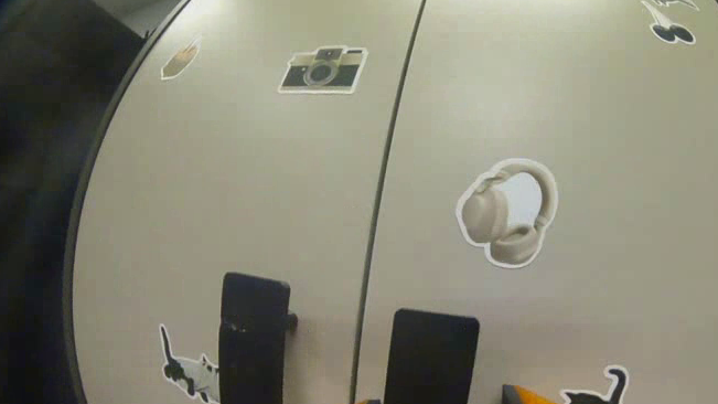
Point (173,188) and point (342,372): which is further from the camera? point (173,188)
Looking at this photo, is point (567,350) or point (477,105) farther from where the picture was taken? point (477,105)
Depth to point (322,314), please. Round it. 0.16 metres
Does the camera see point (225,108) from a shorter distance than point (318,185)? no
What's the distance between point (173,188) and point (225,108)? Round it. 0.07 metres
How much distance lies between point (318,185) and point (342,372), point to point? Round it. 0.11 metres
